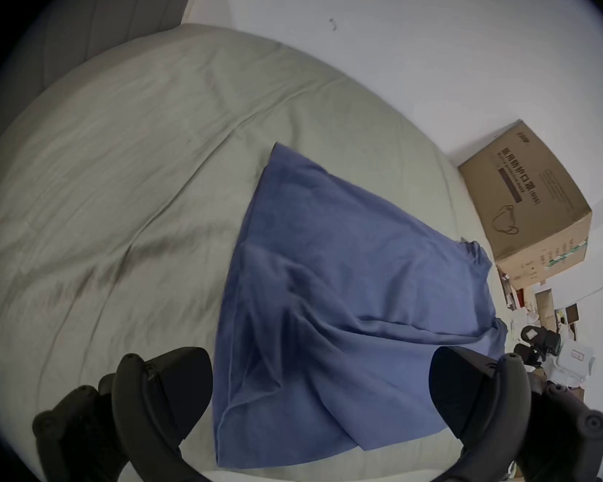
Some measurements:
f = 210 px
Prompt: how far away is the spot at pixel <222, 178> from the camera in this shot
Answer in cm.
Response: 19.8 cm

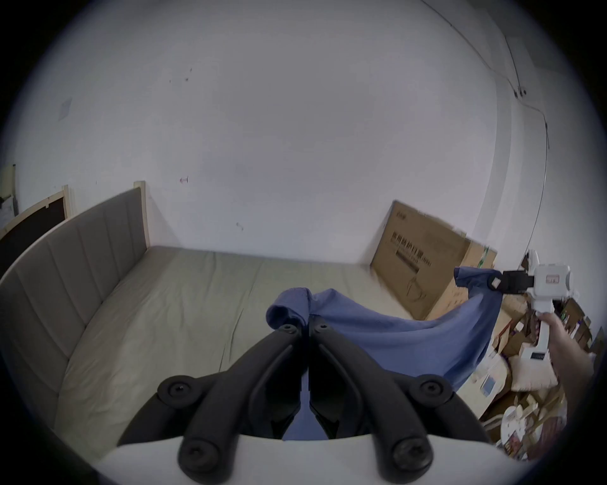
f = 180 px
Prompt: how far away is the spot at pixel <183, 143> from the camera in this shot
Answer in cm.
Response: 68.0 cm

